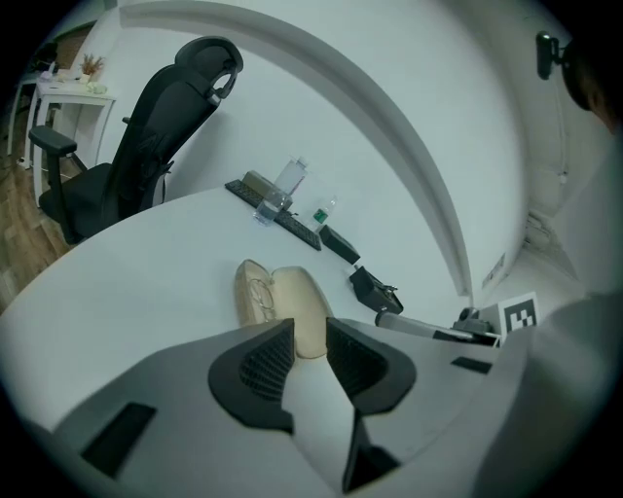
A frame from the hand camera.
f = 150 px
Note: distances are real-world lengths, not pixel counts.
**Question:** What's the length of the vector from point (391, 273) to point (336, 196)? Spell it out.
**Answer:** Eighty centimetres.

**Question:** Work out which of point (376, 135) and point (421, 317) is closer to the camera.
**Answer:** Point (376, 135).

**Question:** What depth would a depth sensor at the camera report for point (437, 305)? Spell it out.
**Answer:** One hundred fifty centimetres.

